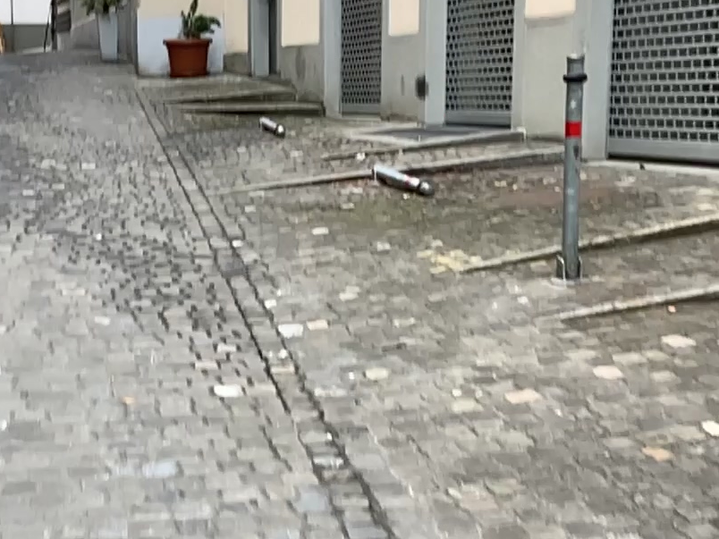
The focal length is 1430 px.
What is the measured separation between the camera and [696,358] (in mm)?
4760

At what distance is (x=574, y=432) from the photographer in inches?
161

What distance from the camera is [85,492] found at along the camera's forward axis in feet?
11.6

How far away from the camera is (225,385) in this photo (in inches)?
176
